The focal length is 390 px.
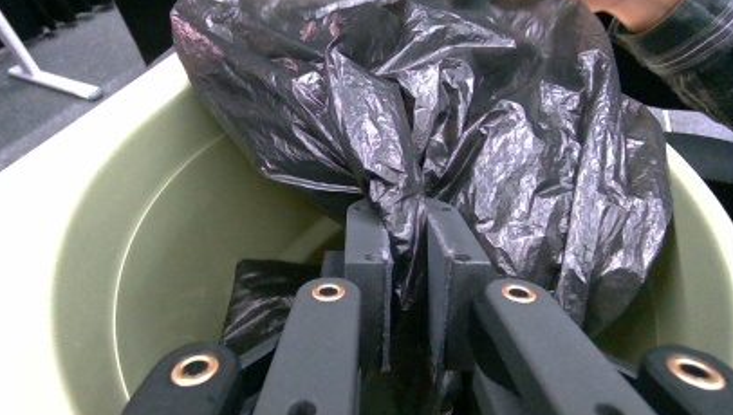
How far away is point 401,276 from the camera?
93 millimetres

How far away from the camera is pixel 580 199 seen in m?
0.114

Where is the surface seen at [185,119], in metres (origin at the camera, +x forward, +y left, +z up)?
(0.171, 0.080, 0.039)

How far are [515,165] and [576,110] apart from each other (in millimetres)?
44

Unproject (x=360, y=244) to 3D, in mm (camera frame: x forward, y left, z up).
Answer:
(85, 1, -8)

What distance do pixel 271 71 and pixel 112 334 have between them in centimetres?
9.9

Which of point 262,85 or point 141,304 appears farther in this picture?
point 141,304

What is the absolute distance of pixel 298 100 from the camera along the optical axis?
12.3 cm

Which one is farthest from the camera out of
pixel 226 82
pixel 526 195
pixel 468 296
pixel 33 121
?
pixel 33 121

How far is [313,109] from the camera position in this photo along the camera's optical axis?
0.123 m

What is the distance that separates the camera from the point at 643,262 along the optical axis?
0.108m

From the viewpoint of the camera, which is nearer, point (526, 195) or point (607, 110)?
point (526, 195)

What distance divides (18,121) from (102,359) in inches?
78.41

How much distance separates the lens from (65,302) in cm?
9.9

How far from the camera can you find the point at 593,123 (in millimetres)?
138

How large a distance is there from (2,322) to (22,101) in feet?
6.980

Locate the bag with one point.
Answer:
(470,103)

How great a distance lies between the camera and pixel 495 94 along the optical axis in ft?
0.487
